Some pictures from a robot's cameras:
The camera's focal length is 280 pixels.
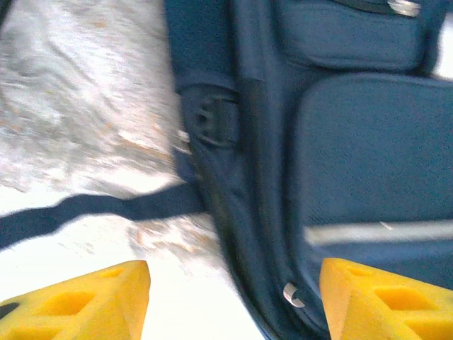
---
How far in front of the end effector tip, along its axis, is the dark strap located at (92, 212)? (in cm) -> 8.1
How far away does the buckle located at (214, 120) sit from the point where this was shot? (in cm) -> 16.3
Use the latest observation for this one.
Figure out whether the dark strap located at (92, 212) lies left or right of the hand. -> left
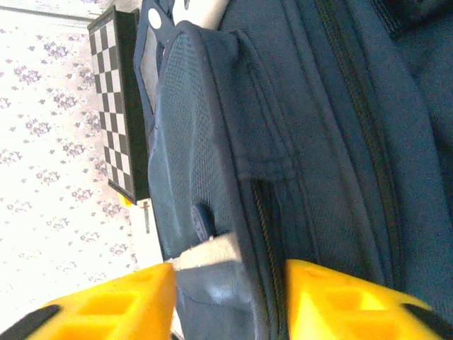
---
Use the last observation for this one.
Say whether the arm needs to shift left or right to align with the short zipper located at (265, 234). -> right
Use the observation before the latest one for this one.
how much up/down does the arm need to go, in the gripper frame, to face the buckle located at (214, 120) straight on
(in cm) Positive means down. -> -2.8
